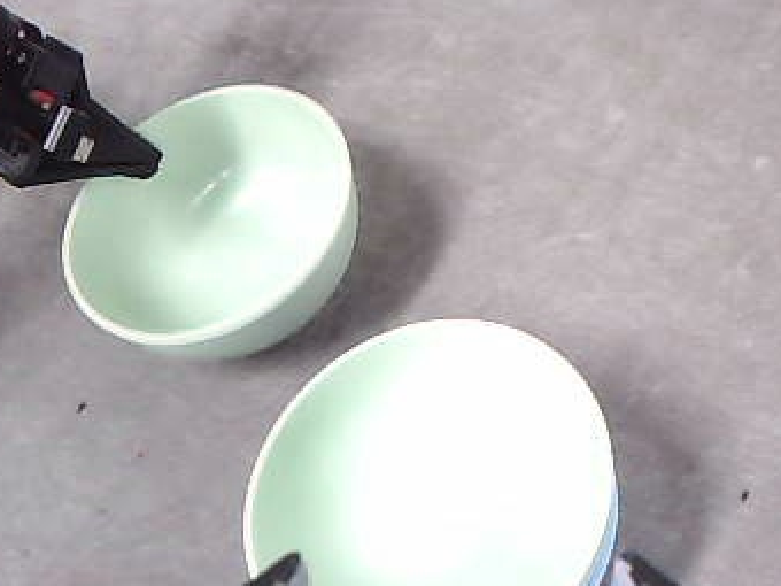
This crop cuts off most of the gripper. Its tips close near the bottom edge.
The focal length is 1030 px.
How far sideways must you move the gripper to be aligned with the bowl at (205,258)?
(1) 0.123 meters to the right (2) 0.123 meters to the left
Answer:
2
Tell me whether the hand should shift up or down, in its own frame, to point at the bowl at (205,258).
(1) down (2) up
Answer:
1
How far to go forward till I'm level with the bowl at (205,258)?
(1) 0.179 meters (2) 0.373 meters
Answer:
2
